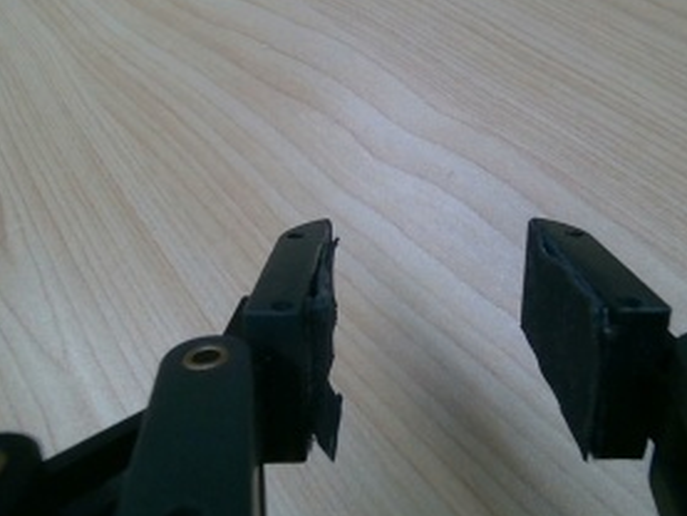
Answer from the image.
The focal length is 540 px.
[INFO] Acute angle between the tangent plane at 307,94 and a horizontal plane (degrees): 0 deg
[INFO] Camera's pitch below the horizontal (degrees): 61 deg
